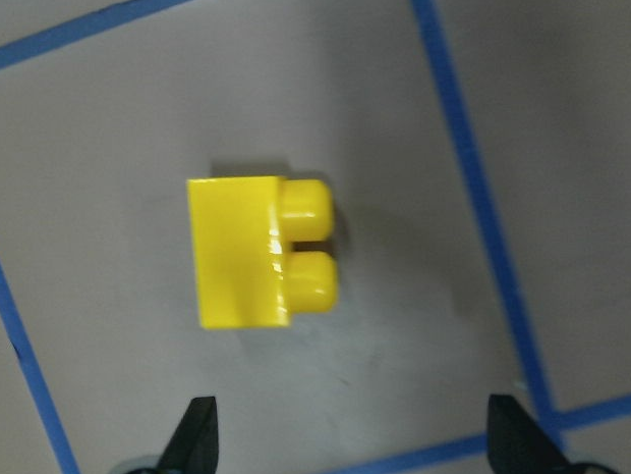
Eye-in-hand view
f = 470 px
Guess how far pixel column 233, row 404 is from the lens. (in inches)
9.4 in
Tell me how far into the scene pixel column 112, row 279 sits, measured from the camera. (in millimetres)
237 mm
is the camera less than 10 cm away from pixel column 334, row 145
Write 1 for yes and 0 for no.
0
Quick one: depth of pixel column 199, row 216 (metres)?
0.199 m
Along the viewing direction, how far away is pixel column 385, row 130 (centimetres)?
21.8 cm
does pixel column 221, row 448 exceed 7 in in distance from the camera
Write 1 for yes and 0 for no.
1
